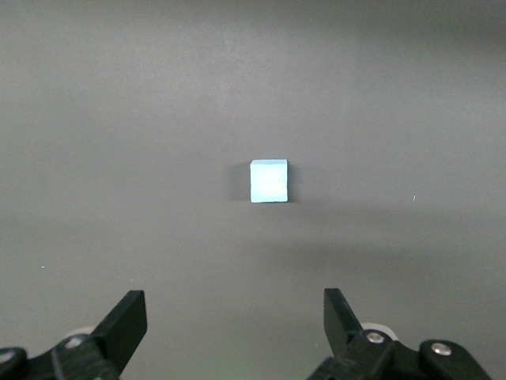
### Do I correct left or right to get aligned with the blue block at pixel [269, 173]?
right

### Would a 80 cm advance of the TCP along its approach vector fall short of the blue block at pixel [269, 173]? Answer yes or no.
no

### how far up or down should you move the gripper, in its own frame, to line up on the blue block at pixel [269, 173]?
6.5 cm up

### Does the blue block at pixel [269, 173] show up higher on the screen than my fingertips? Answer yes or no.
yes

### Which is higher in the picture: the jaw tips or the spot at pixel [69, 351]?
the jaw tips

